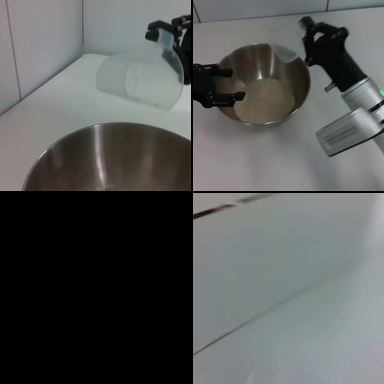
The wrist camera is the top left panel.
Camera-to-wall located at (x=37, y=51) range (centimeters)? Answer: 60.5 centimeters
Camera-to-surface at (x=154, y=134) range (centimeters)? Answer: 33.6 centimeters
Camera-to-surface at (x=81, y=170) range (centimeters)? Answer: 32.8 centimeters
